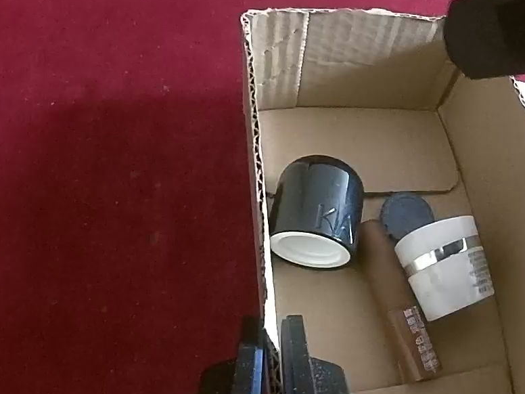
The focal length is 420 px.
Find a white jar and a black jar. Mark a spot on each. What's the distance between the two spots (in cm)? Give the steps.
White jar: at (445, 268), depth ≈ 15.4 cm
Black jar: at (316, 217), depth ≈ 15.9 cm
Gap in the image plane ≈ 5.5 cm
Depth gap = 15.9 - 15.4 = 0.5 cm
Distance = sqrt(gap in the image plane^2 + depth gap^2) = sqrt(5.5^2 + 0.5^2) = 5.5 cm
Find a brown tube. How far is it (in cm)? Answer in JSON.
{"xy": [401, 302], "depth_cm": 16.4}
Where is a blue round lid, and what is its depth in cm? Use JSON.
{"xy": [406, 212], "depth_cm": 19.4}
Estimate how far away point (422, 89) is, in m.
0.21
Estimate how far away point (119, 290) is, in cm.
17.5
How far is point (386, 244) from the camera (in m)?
0.18
